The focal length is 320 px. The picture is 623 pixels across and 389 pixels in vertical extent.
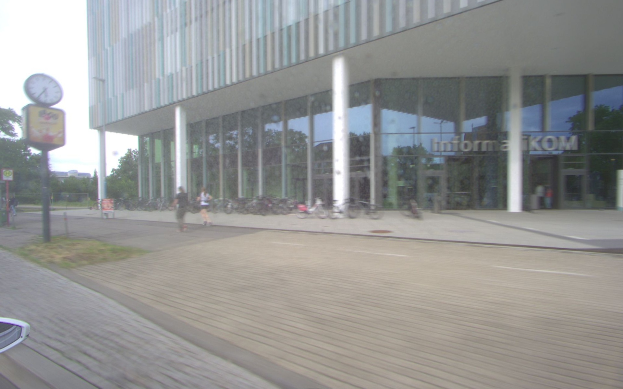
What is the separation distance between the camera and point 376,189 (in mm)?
19681

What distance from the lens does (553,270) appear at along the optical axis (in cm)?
553

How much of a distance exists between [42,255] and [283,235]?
6.45 metres

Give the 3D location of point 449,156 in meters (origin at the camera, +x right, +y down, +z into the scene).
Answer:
(8.42, -2.57, 19.45)

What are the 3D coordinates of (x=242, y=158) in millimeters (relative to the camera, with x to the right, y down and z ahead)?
(-5796, -3430, 26757)

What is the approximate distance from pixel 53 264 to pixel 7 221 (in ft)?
56.6

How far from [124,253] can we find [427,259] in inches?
288

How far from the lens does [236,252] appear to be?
8035 millimetres

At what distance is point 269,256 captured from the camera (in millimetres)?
7344

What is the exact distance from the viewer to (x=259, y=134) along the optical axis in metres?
31.3

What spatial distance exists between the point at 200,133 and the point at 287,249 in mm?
31654

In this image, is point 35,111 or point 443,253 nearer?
point 443,253

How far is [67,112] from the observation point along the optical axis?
35.4 feet

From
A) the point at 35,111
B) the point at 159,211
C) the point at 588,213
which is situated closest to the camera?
the point at 35,111

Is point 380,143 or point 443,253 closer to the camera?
point 443,253

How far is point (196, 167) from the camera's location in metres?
30.6

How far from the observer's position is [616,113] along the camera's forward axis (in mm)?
51562

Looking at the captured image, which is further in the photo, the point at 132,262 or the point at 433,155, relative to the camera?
the point at 433,155

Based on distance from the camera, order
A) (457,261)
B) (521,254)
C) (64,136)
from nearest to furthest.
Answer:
(457,261) → (521,254) → (64,136)

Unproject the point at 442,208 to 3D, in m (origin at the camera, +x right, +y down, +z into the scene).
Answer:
(7.99, 0.48, 19.46)

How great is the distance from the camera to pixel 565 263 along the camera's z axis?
593 cm

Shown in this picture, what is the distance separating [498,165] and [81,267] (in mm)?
22017

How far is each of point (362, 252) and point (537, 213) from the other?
46.9ft
